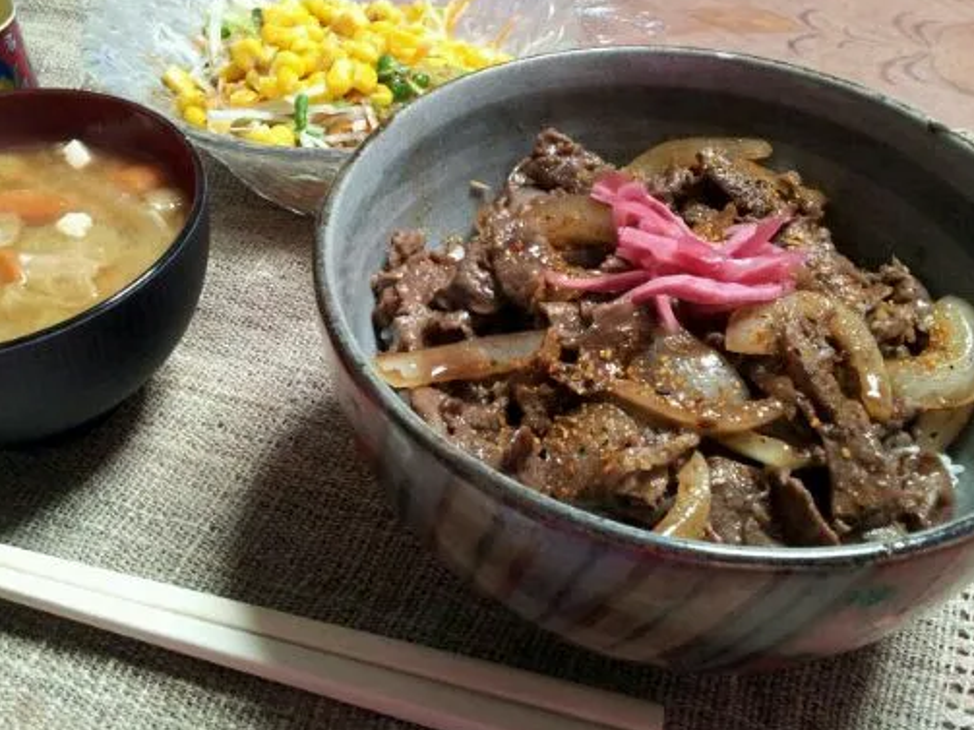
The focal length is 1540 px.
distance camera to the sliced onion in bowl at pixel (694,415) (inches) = 14
